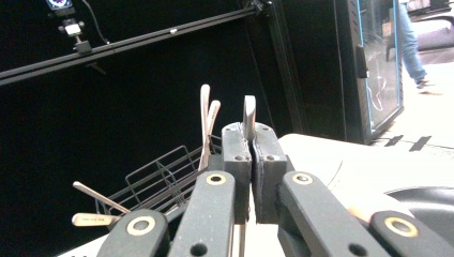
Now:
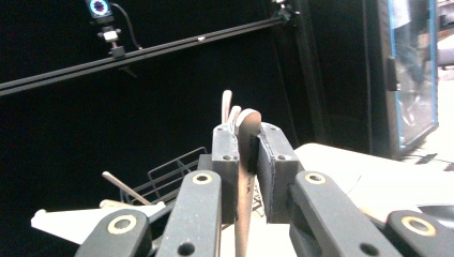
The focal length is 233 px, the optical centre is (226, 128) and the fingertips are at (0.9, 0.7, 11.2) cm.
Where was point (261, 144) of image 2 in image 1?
[253, 144]
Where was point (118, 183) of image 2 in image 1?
[91, 193]
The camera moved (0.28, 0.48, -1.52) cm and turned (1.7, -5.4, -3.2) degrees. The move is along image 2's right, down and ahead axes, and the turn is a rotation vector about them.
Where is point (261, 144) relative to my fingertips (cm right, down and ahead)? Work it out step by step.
Same point in image 1: (253, 144)
Lens distortion: small
Corrected for the turn = (253, 144) rotated by (-1.7, 5.4, 3.2) degrees = (275, 153)
Shift in x = 275 − 261 = 14 px
Pixels from centre = 275 − 226 = 49 px
Depth = (focal length × move right − pixels from centre × move ahead) ÷ shift = (233 × 0.28 − 49 × (-1.52)) ÷ 14 = (65.24 − (-74.48)) ÷ 14 = 139.72 ÷ 14 = 10.0 cm
Right of the camera = (x − centre x) × depth ÷ focal length = (261 − 226) × 10.0 ÷ 233 = 1.5 cm
Down from the camera = (y − centre y) × depth ÷ focal length = (144 − 128) × 10.0 ÷ 233 = 0.7 cm
From the fingertips = (right, down, depth) − fingertips = (1.5, 0.7, 10.0) − (0.9, 0.7, 11.2) = (0.6, 0.0, -1.2) cm
Between the fingers? yes
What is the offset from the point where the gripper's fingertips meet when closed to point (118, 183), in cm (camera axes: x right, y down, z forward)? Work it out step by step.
Same point in image 1: (91, 193)
Lens distortion: small
Corrected for the turn = (91, 193) rotated by (-1.7, 5.4, 3.2) degrees = (115, 190)
Shift in y = 190 − 183 = 7 px, too small to triangulate
Depth ≈ 31.5 cm
Right of the camera ≈ -14.6 cm
Down from the camera ≈ 7.6 cm
From the fingertips = (right, down, depth) − fingertips = (-14.6, 7.6, 31.5) − (0.9, 0.7, 11.2) = (-15.5, 6.9, 20.3) cm
Between the fingers? no
